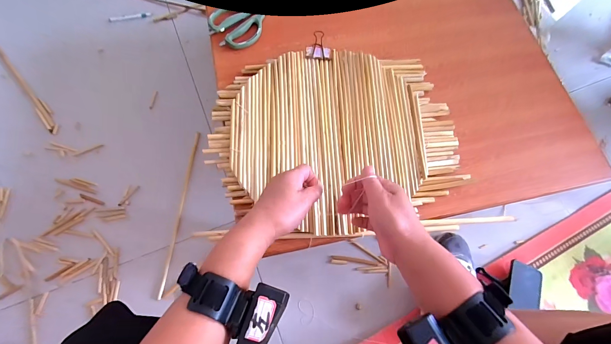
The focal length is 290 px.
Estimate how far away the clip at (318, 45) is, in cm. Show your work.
Edges: (318, 30), (318, 59)
Physical size ~ 5.7 cm
Size in the image = 59 - 30 = 29 px
Depth = focal length * physical size / size in the image = 290 * 5.7 / 29 = 57.0 cm
